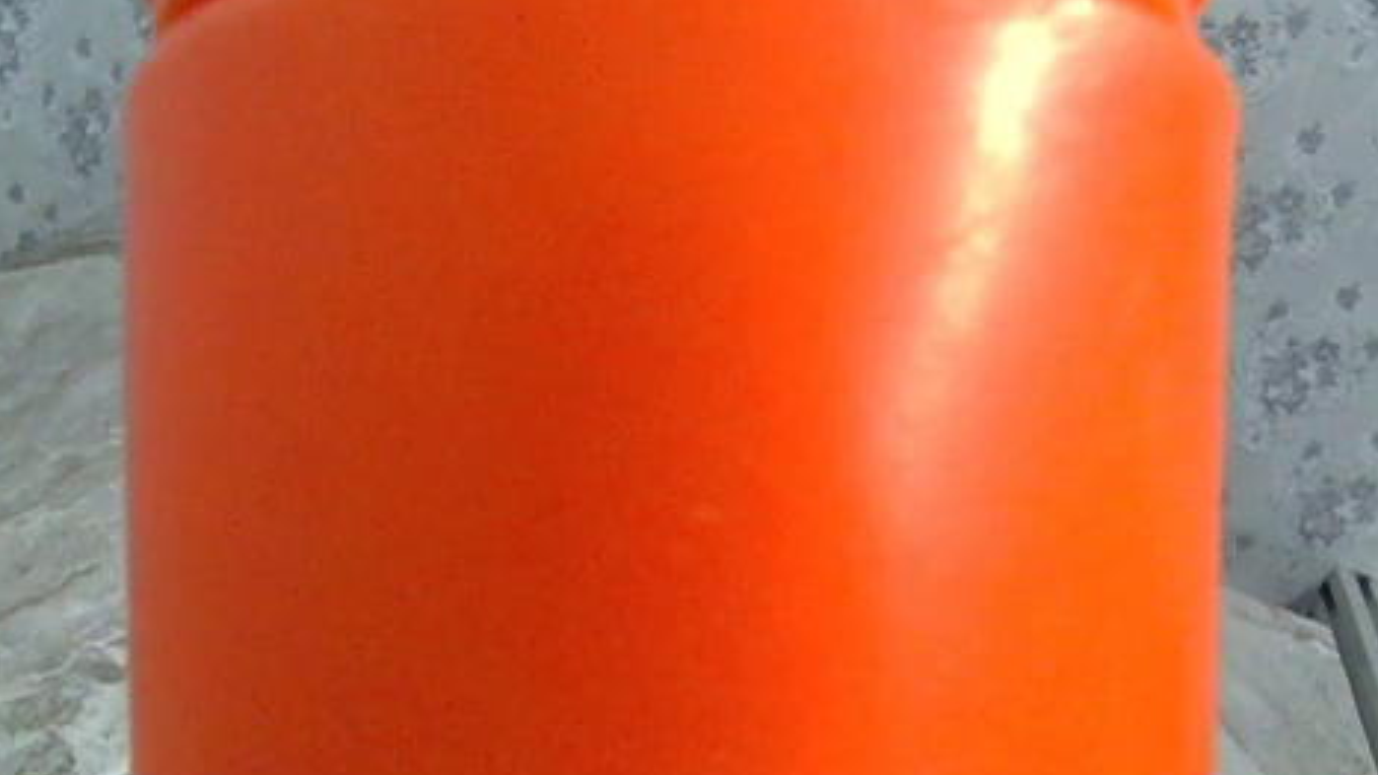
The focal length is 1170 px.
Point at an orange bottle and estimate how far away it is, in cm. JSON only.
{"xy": [678, 238], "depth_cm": 4.4}
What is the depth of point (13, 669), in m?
0.38
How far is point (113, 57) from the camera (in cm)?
63.9
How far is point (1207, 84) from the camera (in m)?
0.05
